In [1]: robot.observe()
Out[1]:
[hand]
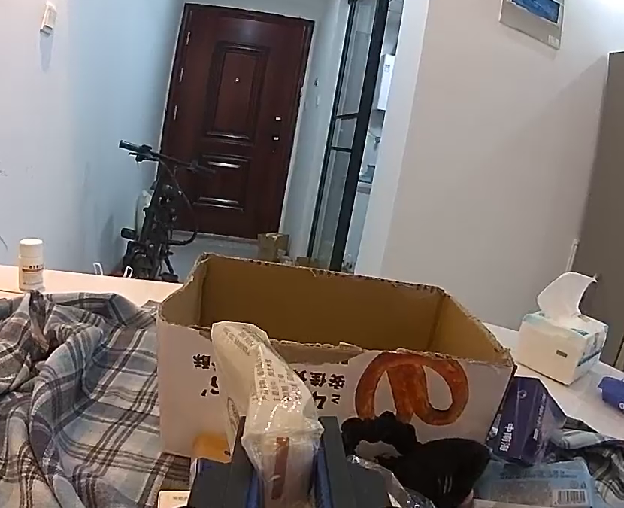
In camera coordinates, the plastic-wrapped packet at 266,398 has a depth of 11 cm.
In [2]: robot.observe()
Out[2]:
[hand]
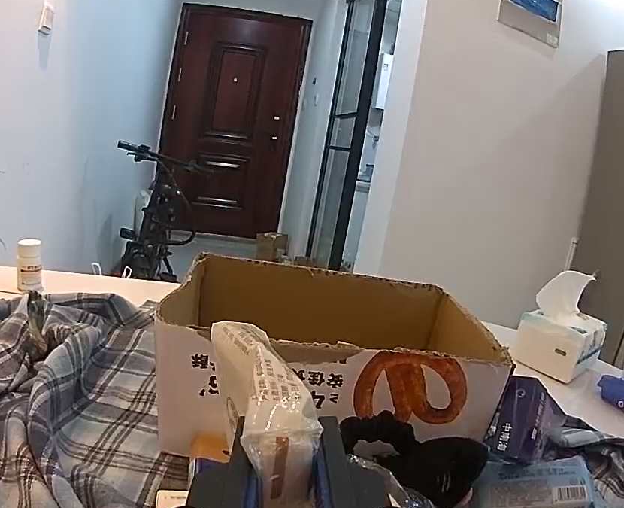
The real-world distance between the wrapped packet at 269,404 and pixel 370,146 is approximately 264 cm.
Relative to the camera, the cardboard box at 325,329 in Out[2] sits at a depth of 38 cm.
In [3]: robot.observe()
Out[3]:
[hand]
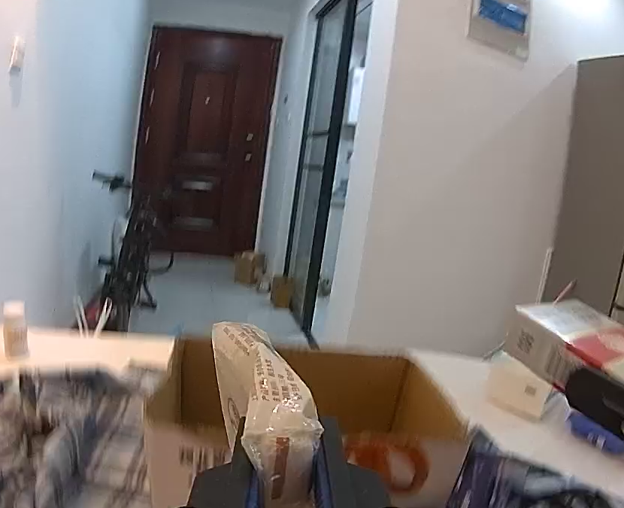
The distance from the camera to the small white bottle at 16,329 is 47 cm.
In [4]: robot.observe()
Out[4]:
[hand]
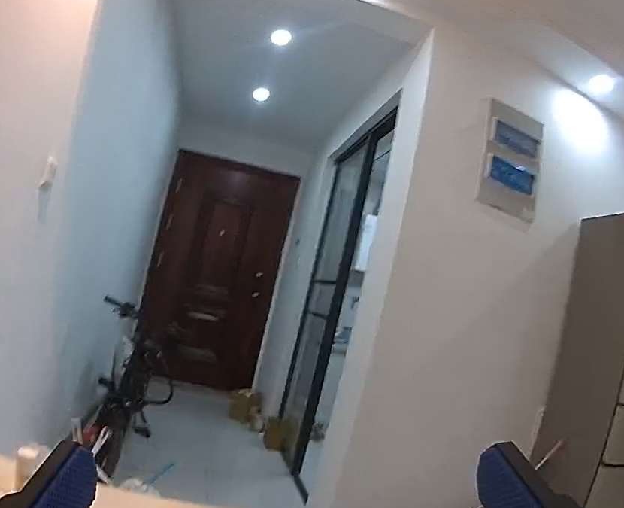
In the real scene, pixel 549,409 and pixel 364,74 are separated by 207 cm, point to point.
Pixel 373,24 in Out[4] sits 202 cm from the camera.
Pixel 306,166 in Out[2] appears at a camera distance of 368 cm.
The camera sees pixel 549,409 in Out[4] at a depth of 187 cm.
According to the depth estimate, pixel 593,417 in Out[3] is 14 cm from the camera.
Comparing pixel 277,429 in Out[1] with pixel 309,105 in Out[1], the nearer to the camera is pixel 277,429 in Out[1].
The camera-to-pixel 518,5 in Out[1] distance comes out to 159 cm.
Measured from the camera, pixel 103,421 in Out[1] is 28 cm away.
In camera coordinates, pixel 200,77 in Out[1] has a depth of 390 cm.
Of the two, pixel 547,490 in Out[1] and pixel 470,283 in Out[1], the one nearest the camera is pixel 547,490 in Out[1].
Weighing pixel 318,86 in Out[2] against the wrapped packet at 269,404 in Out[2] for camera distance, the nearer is the wrapped packet at 269,404 in Out[2].
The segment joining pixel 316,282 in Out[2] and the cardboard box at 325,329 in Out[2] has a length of 4 cm.
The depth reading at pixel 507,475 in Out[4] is 9 cm.
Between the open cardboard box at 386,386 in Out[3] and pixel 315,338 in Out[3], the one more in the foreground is the open cardboard box at 386,386 in Out[3].
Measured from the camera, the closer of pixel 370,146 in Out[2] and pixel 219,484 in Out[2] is pixel 219,484 in Out[2].
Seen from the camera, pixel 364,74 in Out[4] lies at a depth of 260 cm.
